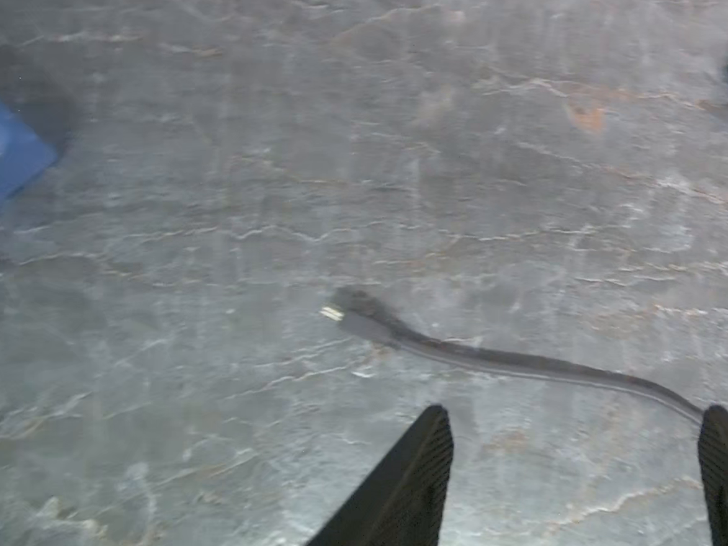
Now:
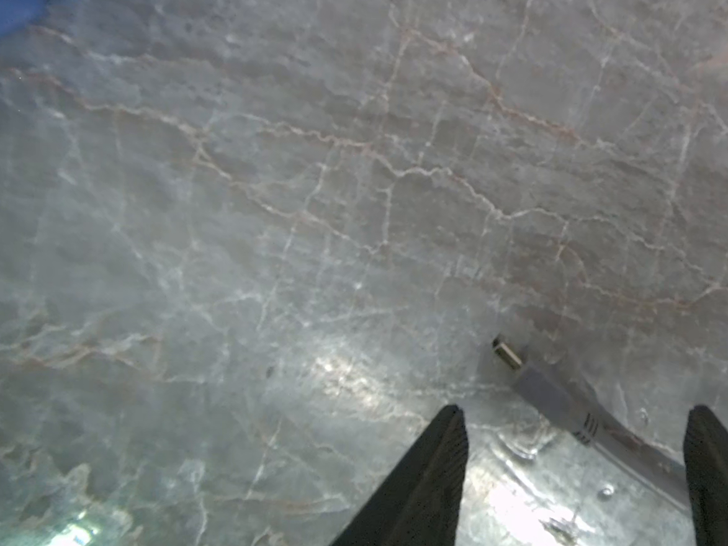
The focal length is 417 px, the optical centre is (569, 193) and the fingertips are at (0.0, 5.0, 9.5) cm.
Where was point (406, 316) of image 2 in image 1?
[267, 318]
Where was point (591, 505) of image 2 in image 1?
[419, 391]
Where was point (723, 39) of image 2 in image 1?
[419, 106]
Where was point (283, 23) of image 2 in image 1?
[145, 176]
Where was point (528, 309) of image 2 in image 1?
[346, 288]
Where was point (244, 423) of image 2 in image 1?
[169, 425]
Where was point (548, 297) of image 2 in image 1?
[356, 277]
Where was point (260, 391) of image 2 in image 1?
[176, 400]
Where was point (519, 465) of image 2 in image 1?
[364, 383]
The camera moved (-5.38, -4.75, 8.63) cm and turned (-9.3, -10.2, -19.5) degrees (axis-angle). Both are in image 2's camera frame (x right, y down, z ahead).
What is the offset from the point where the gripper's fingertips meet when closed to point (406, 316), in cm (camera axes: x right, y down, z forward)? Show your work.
In image 1: (267, 318)
Lens distortion: small
With the camera's turn undone = (267, 318) rotated by (9.3, 10.2, 19.5) degrees = (361, 157)
Parallax in y = 157 - 316 = -159 px
Pixels from centre = 157 - 193 = -36 px
Depth = (focal length * move down - pixels from centre * move ahead) / parallax = (417 * (-4.75) - (-36) * 8.63) / (-159) = (-1980.75 - (-310.68)) / (-159) = -1670.07 / (-159) = 10.5 cm
Right of the camera ≈ -4.1 cm
Down from the camera ≈ 2.9 cm
Offset = (right, down, depth) - fingertips = (-4.1, 2.9, 10.5) - (0.0, 5.0, 9.5) = (-4.1, -2.1, 1.0) cm
Would the fingertips close on that exact spot? no
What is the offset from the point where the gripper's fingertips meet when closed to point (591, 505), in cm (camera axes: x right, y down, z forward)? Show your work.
In image 1: (419, 391)
Lens distortion: small
With the camera's turn undone = (419, 391) rotated by (9.3, 10.2, 19.5) degrees = (463, 264)
Parallax in y = 264 - 505 = -241 px
Pixels from centre = 264 - 193 = 71 px
Depth = (focal length * move down - pixels from centre * move ahead) / parallax = (417 * (-4.75) - 71 * 8.63) / (-241) = (-1980.75 - 612.73) / (-241) = -2593.48 / (-241) = 10.8 cm
Right of the camera ≈ 0.5 cm
Down from the camera ≈ 7.6 cm
Offset = (right, down, depth) - fingertips = (0.5, 7.6, 10.8) - (0.0, 5.0, 9.5) = (0.5, 2.6, 1.3) cm
Would the fingertips close on that exact spot? no
